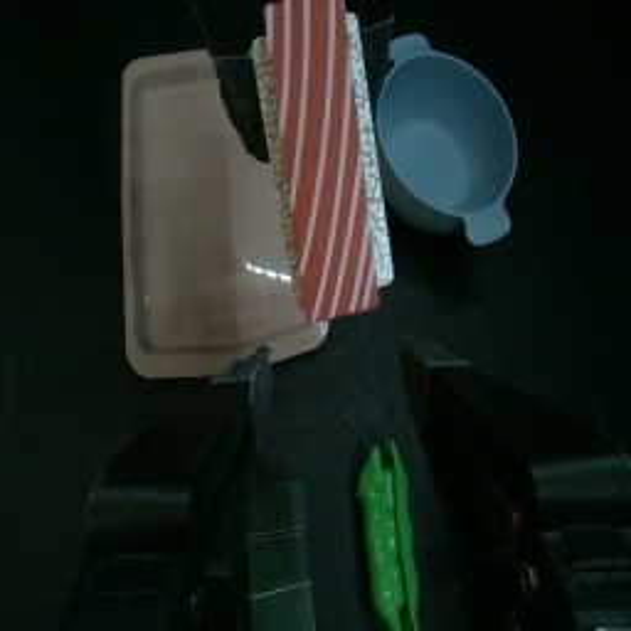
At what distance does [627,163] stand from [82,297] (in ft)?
1.748

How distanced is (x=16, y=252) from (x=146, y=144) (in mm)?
123

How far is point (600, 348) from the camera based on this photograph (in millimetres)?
341

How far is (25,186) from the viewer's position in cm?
32.5

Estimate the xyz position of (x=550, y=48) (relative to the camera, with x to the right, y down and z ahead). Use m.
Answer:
(0.269, -0.230, 0.437)

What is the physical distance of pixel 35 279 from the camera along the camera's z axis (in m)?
0.304

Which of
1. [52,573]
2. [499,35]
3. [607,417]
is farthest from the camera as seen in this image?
[499,35]

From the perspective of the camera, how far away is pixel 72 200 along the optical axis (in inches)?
12.84

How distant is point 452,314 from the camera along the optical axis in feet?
1.098

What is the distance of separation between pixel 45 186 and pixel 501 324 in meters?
0.403

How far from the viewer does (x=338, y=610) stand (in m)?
0.266

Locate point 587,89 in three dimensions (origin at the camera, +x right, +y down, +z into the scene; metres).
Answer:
(0.304, -0.189, 0.426)

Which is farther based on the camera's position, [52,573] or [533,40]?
[533,40]

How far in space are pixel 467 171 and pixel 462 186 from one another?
0.014 m

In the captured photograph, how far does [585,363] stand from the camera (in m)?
0.336

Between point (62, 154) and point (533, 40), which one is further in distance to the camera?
point (533, 40)

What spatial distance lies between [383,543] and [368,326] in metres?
0.126

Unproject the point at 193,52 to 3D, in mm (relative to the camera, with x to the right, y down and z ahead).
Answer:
(-113, -184, 358)

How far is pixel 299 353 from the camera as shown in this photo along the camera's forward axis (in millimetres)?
307

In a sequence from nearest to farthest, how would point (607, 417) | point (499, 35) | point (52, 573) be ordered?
point (52, 573) < point (607, 417) < point (499, 35)

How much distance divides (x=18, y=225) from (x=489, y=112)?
0.407 meters

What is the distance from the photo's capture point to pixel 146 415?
0.941ft

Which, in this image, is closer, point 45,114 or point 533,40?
point 45,114
